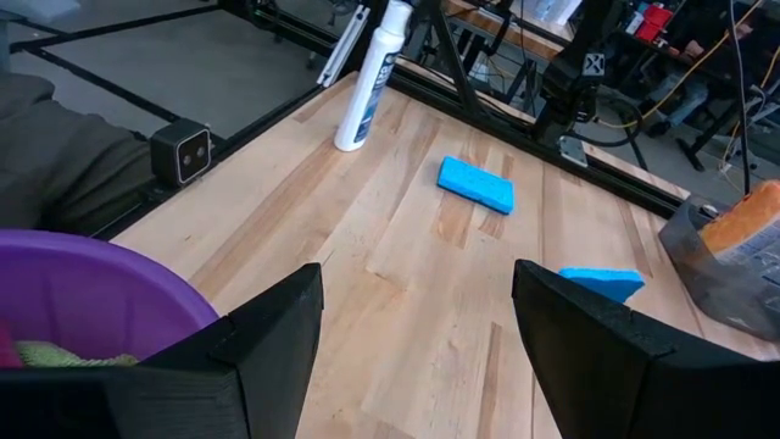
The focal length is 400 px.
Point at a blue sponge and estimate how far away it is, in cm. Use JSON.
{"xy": [464, 178], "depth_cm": 52.7}
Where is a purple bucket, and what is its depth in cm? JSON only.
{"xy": [93, 299], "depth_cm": 15.9}
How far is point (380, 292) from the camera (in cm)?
36.0
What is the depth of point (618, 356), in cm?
6.5
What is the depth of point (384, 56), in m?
0.44
